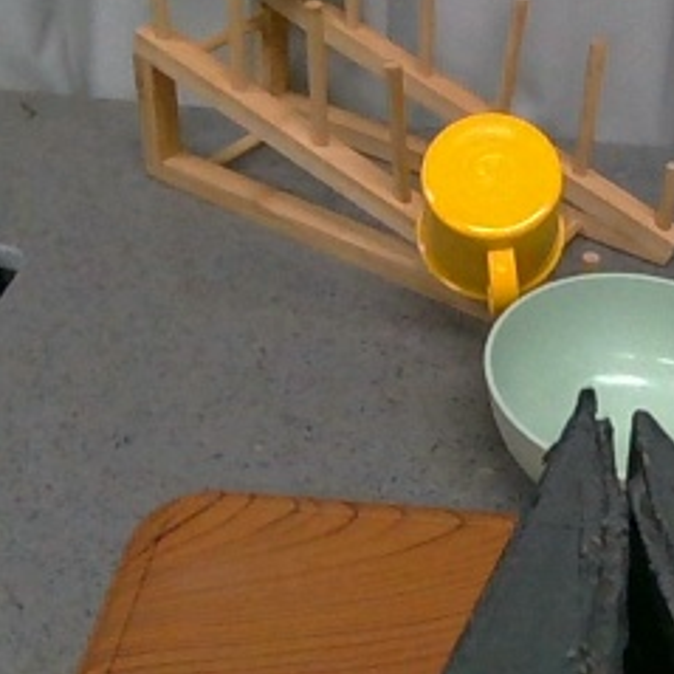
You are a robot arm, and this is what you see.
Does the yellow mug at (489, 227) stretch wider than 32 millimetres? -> yep
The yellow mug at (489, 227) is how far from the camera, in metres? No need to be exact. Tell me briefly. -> The yellow mug at (489, 227) appears at a camera distance of 0.52 metres.
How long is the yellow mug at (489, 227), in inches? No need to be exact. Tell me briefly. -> The estimated length of the yellow mug at (489, 227) is 4 inches.
